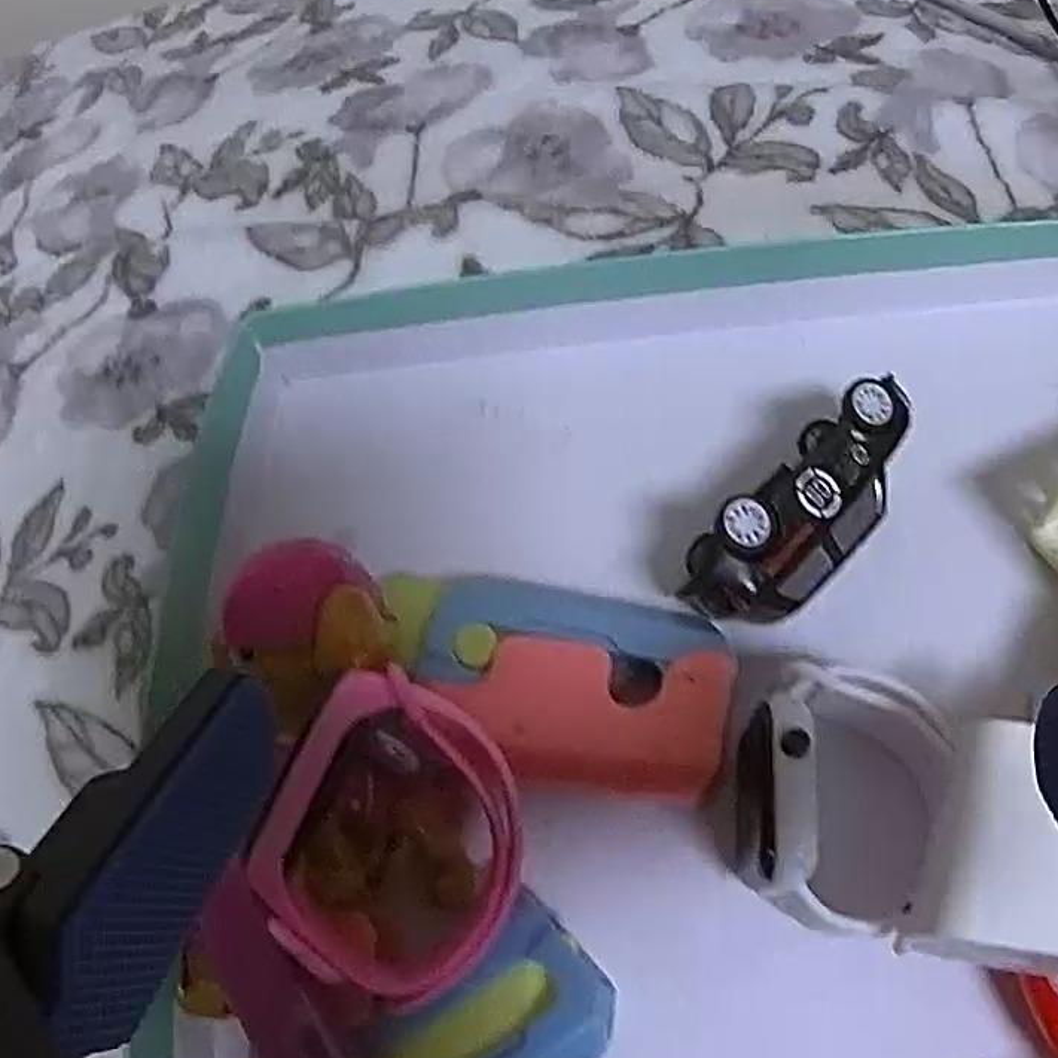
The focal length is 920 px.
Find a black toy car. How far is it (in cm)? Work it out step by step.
Location: (804, 506)
Opposite edges: (706, 613), (910, 410)
Size in the image = sqrt((910 - 706)^2 + (613 - 410)^2) = 288 px
Real size: about 6.7 cm
Distance from the camera = focal length * real size / size in the image = 920 * 6.7 / 288 = 21.4 cm
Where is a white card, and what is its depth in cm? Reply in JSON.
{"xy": [1020, 878], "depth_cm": 13.1}
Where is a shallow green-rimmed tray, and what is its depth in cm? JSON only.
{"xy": [484, 290], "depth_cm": 25.6}
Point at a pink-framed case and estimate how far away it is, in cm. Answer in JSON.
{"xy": [395, 834], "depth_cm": 17.2}
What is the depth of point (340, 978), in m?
0.14
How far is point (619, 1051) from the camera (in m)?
0.16
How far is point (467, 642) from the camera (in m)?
0.20
